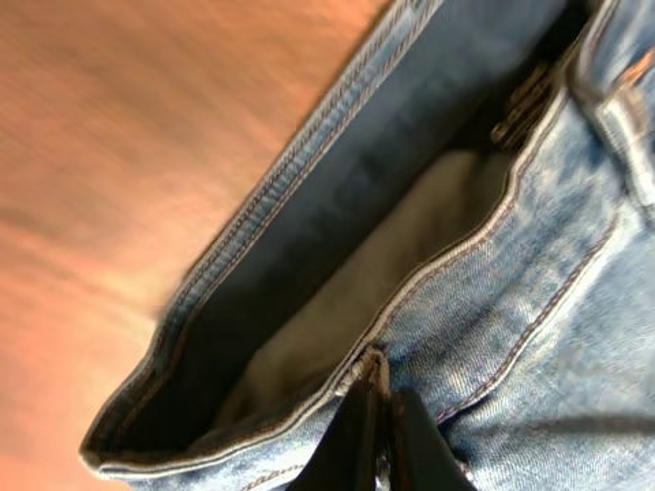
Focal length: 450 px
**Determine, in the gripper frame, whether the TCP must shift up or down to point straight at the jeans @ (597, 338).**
Down.

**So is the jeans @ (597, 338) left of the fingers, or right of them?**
Right.

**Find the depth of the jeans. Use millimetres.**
187 millimeters.

